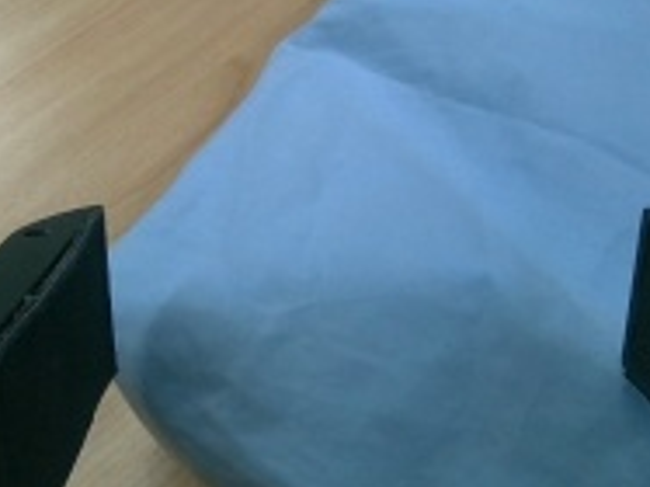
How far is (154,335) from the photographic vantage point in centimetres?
11.5

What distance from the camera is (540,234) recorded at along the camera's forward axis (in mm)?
126

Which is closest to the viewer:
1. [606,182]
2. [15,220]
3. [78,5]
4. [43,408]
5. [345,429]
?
[43,408]

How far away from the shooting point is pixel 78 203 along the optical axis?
188mm

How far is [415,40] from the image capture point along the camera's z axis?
0.153 m

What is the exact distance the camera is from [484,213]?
0.415 ft

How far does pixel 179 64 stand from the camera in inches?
8.62

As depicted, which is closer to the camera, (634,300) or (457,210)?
(634,300)

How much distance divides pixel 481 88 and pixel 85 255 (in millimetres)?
90

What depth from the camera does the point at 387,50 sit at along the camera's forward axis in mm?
153

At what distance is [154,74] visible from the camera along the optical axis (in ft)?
0.711

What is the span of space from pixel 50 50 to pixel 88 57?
0.013 m

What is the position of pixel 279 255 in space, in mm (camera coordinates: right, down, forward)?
(-7, 2, 120)

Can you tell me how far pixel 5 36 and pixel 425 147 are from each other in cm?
15.3

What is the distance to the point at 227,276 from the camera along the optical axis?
11.8 cm

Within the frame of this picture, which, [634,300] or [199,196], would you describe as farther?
[199,196]

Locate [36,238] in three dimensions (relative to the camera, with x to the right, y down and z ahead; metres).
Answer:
(-0.034, -0.001, 0.088)

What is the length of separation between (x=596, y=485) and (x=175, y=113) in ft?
0.477

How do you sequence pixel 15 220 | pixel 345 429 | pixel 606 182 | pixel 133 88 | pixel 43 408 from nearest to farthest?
pixel 43 408 → pixel 345 429 → pixel 606 182 → pixel 15 220 → pixel 133 88

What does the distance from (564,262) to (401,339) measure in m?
0.029

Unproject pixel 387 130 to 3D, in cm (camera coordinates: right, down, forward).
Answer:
(1.1, -2.1, 13.8)

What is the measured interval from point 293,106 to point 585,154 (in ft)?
0.181
